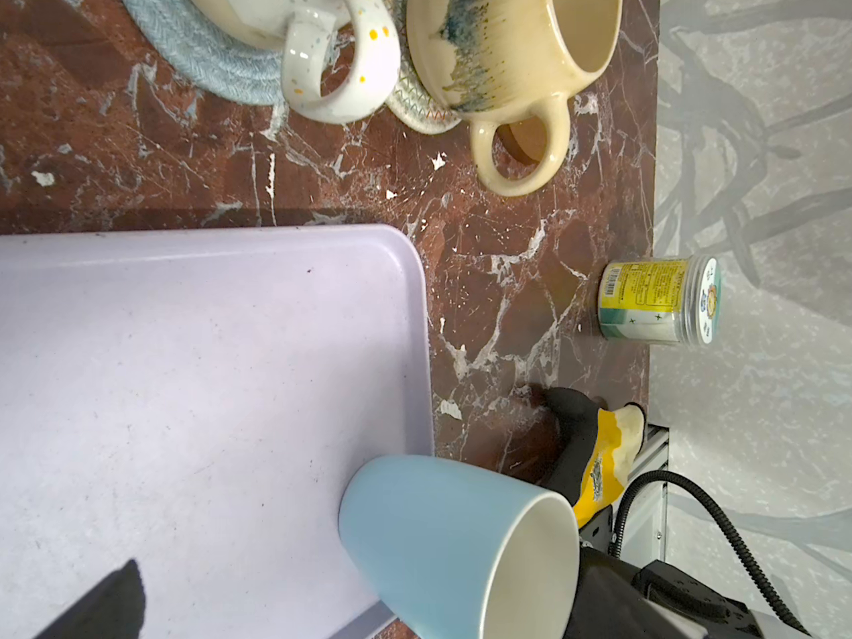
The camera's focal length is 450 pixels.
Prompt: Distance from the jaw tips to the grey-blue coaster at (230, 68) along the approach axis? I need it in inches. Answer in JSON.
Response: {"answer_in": 6.4}

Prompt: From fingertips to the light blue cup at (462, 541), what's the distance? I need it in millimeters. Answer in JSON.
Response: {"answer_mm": 108}

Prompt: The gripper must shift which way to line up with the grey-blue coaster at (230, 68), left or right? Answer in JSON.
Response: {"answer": "left"}

